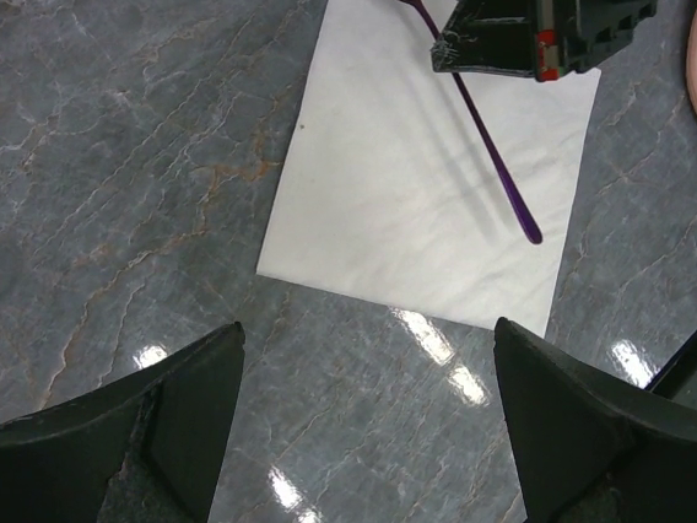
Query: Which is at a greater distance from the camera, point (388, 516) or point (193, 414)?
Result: point (388, 516)
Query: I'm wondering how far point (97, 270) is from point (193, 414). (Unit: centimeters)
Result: 18.6
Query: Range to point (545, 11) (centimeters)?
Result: 18.7
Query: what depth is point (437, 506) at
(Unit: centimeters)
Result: 30.9
